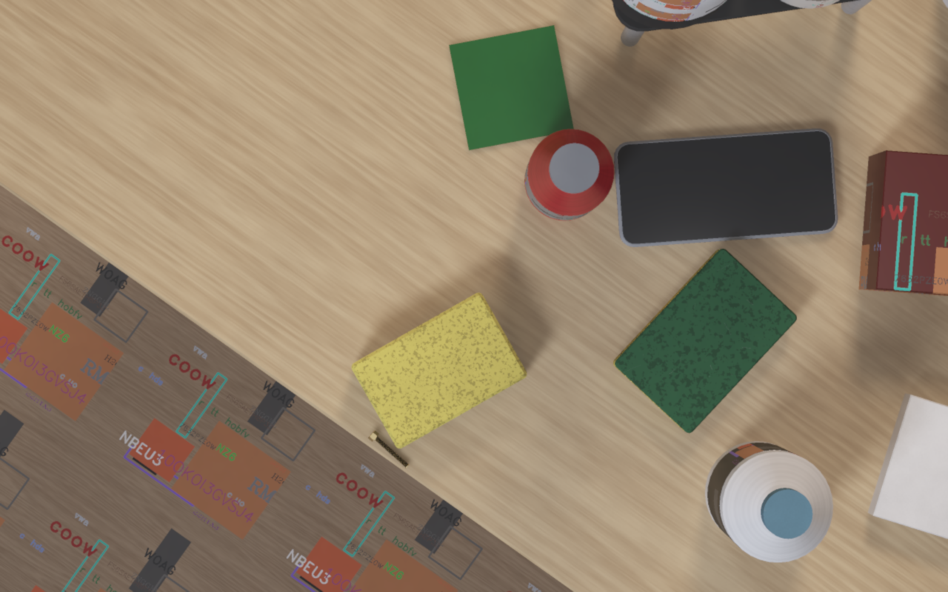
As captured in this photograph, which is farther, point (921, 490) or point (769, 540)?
point (921, 490)

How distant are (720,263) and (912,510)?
208mm

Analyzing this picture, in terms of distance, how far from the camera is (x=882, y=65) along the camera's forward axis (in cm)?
149.3

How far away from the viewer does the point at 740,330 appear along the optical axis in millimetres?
1468

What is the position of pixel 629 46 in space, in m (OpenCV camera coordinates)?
(0.104, -0.168, 1.491)

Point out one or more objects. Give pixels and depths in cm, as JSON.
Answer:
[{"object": "phone", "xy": [726, 187], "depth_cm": 148.4}, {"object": "bolt", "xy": [386, 447], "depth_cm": 148.8}]

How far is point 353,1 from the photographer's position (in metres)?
1.493

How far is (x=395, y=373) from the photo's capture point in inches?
57.26

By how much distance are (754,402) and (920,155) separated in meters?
0.201

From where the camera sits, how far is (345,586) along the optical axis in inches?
87.35

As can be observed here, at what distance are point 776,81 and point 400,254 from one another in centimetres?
27.9

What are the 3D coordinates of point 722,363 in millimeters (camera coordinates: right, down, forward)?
(165, 45, 1468)

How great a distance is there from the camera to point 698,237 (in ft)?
4.870

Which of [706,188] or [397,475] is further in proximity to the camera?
[397,475]

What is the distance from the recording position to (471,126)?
149.0 centimetres

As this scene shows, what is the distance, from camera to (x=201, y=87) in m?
1.493

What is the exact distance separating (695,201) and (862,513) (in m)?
0.239
